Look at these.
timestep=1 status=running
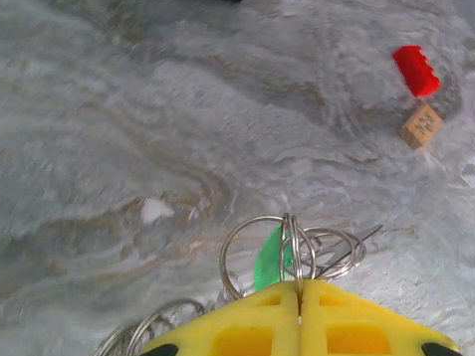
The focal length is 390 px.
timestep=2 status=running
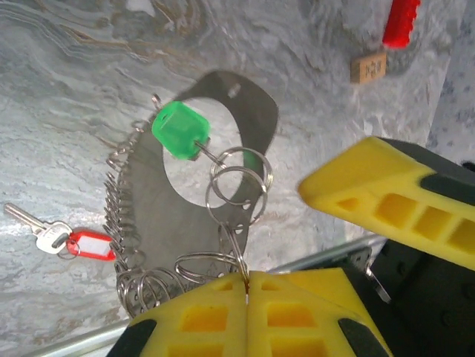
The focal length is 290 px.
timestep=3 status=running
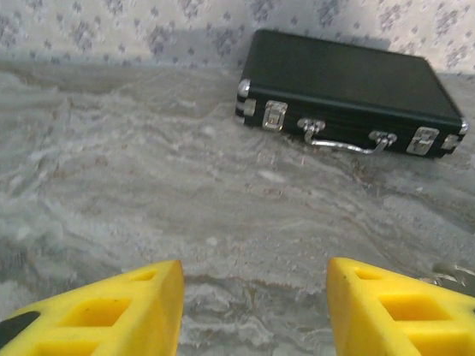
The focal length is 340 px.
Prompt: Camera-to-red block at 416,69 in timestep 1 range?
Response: 18.6 inches

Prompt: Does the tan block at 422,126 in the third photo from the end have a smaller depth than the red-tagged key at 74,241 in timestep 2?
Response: no

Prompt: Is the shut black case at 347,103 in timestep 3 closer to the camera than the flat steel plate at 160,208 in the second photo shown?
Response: no

